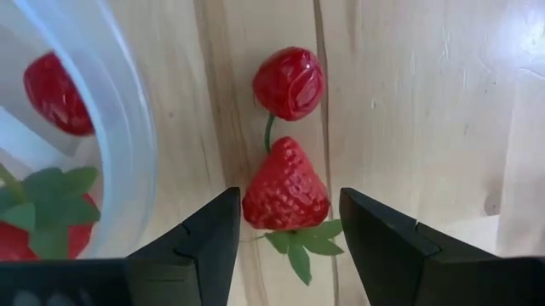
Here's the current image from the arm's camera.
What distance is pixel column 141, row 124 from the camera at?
10.7 cm.
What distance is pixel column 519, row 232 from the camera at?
14.6 cm.
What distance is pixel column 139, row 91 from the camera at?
10.4 cm.
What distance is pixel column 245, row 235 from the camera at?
12.8 cm.
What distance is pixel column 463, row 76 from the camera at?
11.9 cm.
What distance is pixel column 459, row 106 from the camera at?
12.3 cm.
